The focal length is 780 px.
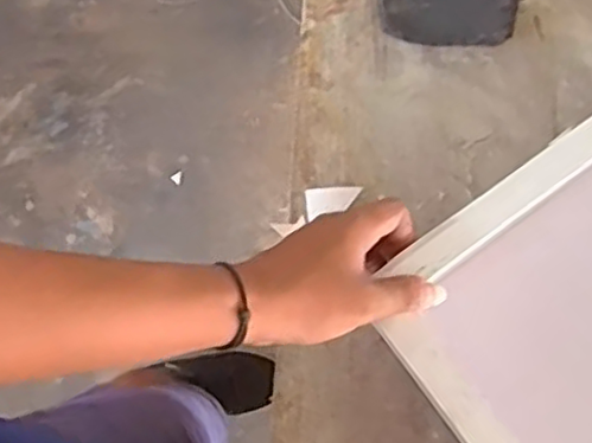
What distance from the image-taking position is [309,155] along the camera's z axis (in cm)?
57.4

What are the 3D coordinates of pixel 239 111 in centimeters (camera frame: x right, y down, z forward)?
(-10.7, -20.6, 145.6)

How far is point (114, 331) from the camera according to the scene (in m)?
0.385

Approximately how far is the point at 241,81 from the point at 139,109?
0.653 feet

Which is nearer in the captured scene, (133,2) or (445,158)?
(445,158)

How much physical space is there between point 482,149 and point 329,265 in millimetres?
207

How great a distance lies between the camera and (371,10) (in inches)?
23.94

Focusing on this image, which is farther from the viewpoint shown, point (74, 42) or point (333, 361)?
point (74, 42)

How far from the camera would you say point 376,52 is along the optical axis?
598mm

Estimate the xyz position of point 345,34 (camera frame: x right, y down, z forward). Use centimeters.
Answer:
(3.9, -14.6, 60.1)

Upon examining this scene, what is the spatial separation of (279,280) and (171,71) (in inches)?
44.84

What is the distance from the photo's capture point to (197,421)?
0.778m

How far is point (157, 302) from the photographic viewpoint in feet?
1.283

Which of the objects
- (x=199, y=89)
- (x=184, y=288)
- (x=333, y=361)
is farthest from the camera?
(x=199, y=89)

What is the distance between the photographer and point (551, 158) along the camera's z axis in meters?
0.493

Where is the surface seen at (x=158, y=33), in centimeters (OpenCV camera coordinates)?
(-26.8, -36.7, 151.1)

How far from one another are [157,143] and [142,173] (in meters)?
0.063

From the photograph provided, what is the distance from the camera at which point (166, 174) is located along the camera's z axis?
142.7 centimetres

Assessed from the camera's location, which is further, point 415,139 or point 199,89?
point 199,89

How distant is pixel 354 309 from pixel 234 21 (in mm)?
1192

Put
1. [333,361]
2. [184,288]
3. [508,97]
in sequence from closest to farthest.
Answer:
1. [184,288]
2. [333,361]
3. [508,97]

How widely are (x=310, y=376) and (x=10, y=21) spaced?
1.226 m

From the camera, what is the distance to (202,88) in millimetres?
1476
